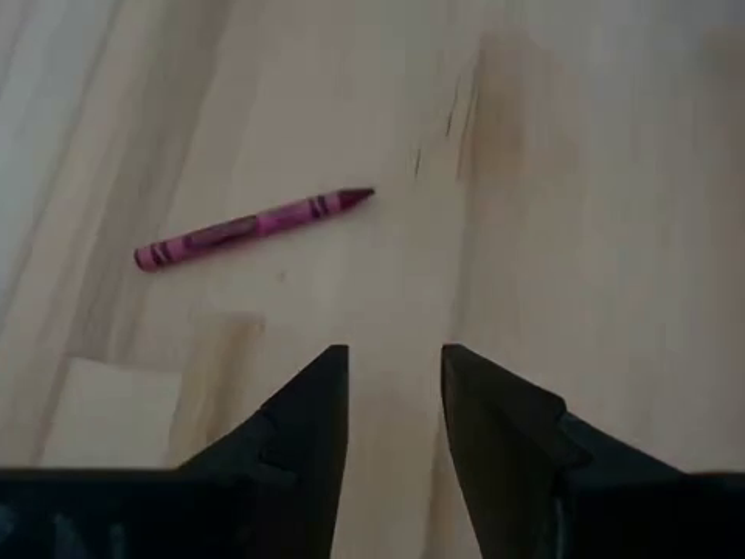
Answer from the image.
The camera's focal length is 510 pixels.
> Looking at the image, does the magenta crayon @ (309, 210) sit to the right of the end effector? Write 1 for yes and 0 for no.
0
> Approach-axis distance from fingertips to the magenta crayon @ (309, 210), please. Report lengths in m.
About 0.096 meters.
